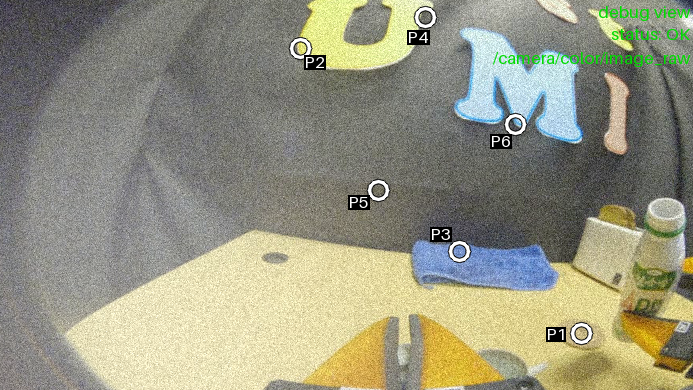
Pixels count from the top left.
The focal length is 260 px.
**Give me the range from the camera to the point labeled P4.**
51.6 centimeters

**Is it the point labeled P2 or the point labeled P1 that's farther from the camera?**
the point labeled P2

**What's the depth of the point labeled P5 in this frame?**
59.8 centimeters

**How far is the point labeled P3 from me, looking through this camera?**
56.4 centimeters

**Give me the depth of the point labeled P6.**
50.2 centimeters

